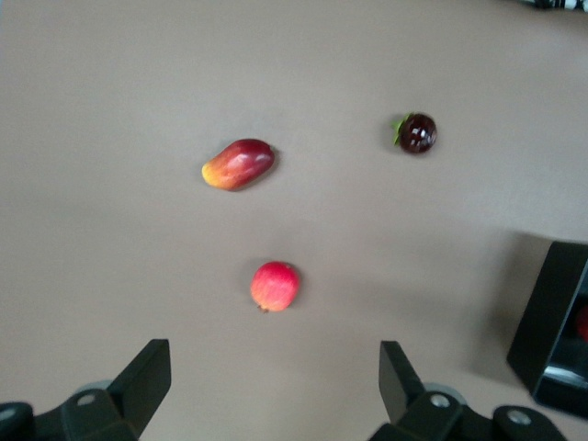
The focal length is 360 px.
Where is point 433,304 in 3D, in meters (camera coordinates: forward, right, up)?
(0.598, 0.229, -0.135)

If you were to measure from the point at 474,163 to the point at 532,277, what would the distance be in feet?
0.68

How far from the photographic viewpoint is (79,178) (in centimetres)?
65.1

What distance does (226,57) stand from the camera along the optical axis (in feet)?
1.96

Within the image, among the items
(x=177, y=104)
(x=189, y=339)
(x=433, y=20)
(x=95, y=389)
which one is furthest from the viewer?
(x=189, y=339)

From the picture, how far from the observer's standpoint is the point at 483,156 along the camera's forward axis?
1.850 ft

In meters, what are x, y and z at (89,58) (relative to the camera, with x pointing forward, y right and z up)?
(0.625, -0.367, 0.294)

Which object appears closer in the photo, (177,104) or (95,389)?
(95,389)

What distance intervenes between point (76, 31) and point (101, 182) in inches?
10.48

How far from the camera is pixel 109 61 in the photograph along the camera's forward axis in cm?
62.1

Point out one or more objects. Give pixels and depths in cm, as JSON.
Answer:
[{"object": "pomegranate", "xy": [275, 286], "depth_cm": 55.7}]

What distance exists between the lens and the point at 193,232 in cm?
63.6

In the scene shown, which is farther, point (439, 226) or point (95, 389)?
point (439, 226)

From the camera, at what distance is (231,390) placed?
2.166ft

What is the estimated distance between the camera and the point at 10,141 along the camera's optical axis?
0.66 metres

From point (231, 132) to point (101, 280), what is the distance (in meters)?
0.37

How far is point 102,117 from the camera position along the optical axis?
633mm

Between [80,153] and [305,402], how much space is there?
2.010 ft
